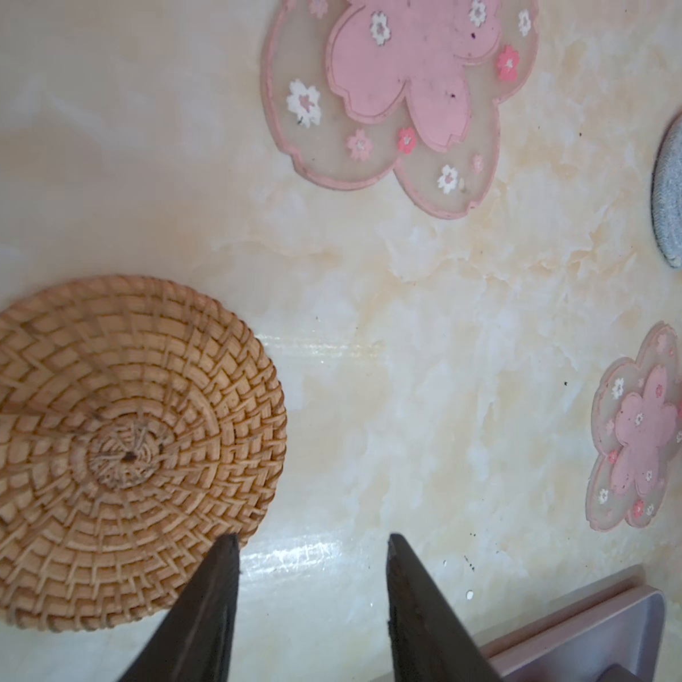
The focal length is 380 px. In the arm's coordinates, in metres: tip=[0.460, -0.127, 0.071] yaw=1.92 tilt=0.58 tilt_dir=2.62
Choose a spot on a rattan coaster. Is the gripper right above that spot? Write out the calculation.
Rattan coaster: at (95, 452)
Where the gripper would land: (243, 468)
Offset right in the image: about -0.047 m
Offset up in the image: about 0.015 m
Image right, in the arm's axes = (cos(yaw), sin(yaw)) = (cos(1.92), sin(1.92)) = (-0.342, 0.940)
Image up, in the arm's axes = (-sin(yaw), cos(yaw)) = (-0.940, -0.342)
Move = offset right * image right + offset up * image up = -0.047 * (-0.342, 0.940) + 0.015 * (-0.940, -0.342) = (0.002, -0.049) m
Goal = tip + move = (0.460, -0.127) + (0.002, -0.049) = (0.462, -0.176) m
Distance to move = sqrt(0.002^2 + (-0.049)^2) = 0.049 m
Lined up (within 0.02 m)? 0.049 >= 0.02, so no
